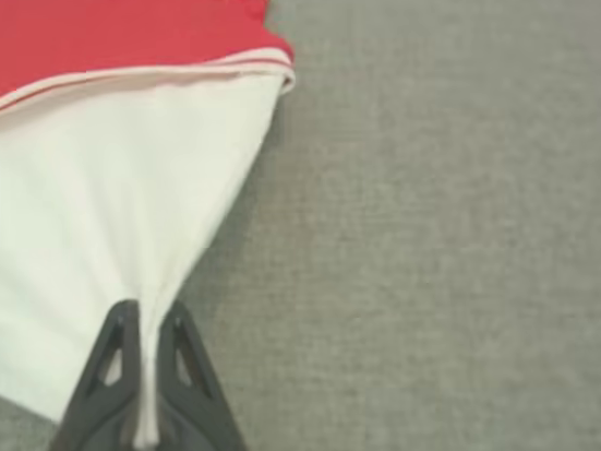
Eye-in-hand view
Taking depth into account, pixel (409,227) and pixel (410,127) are 4.3 cm apart.
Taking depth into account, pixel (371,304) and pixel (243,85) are 8.3 cm apart.
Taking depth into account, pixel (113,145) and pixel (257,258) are 5.7 cm apart.
